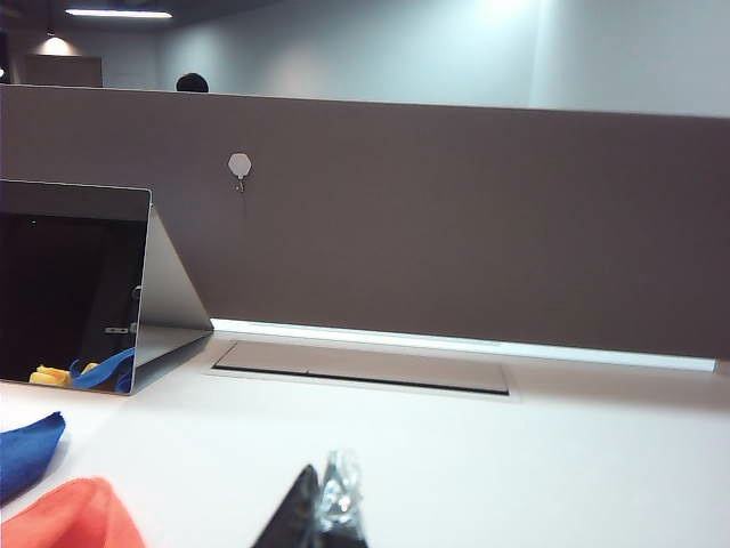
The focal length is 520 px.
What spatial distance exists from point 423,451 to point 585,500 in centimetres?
14.4

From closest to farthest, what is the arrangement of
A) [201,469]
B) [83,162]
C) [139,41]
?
[201,469] → [83,162] → [139,41]

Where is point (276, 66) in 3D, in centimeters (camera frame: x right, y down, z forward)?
(-70.8, -153.0, 387.8)

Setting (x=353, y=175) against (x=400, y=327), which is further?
(x=400, y=327)

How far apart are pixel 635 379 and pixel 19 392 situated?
747mm

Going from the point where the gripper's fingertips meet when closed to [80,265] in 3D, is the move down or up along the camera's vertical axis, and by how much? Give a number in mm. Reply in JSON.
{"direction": "up", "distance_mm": 45}

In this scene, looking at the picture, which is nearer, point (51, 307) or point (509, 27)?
point (51, 307)

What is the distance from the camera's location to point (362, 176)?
0.707 meters

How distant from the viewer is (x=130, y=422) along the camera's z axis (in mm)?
522

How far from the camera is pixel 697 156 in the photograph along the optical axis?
2.157 feet

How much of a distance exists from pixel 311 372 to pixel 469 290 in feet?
0.814

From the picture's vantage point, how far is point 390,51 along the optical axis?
3.642 meters

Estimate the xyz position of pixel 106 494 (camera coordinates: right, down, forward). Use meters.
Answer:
(-0.204, 0.171, 0.400)

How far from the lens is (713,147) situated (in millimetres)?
653

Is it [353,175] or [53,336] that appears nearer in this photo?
[53,336]

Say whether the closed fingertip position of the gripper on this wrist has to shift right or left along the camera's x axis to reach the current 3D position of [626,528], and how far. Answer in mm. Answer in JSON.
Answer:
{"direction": "right", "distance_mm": 208}

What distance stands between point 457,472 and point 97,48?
15.738ft

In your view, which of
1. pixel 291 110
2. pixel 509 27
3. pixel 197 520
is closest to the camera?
pixel 197 520

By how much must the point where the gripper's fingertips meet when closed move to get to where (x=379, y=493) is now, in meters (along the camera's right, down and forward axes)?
(0.015, 0.147, 0.337)

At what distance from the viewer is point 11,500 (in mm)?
401

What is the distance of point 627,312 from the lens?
28.19 inches

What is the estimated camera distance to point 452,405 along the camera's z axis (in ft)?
1.941

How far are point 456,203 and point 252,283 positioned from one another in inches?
12.47

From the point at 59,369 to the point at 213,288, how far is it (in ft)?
0.760

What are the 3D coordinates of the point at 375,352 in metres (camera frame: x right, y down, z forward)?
(0.006, 0.114, 0.737)

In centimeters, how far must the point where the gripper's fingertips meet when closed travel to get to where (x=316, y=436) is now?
43.7

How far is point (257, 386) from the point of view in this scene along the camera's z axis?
614 millimetres
